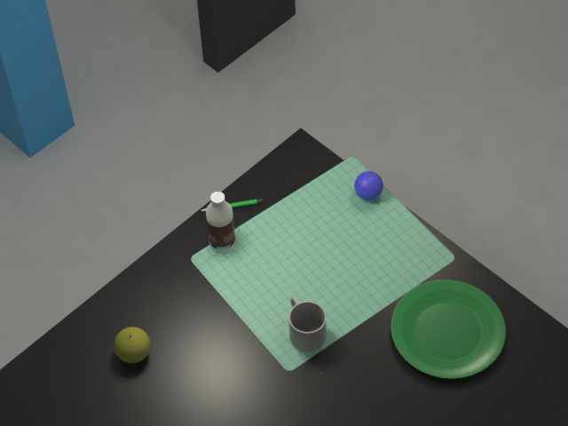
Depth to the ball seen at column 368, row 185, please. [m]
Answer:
About 3.04 m from the camera.
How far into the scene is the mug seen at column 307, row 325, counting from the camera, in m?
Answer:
Roughly 2.90 m from the viewpoint.
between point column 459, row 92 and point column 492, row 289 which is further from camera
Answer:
Point column 459, row 92 is further.
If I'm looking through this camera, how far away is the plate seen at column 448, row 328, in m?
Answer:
2.89 m or so.
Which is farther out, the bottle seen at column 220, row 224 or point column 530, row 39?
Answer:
It's point column 530, row 39.
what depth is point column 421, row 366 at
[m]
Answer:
The depth is 2.82 m.
